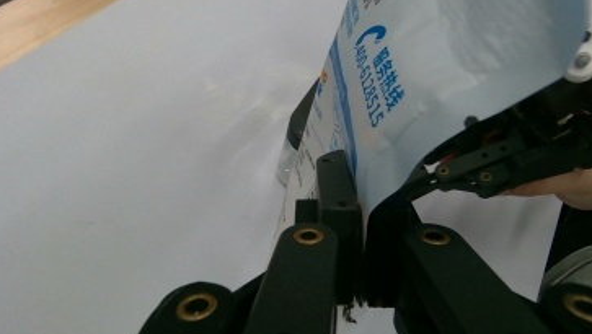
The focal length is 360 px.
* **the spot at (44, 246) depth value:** 26 cm
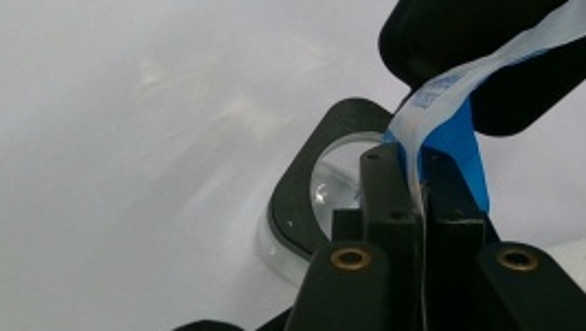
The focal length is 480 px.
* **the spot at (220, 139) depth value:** 28 cm
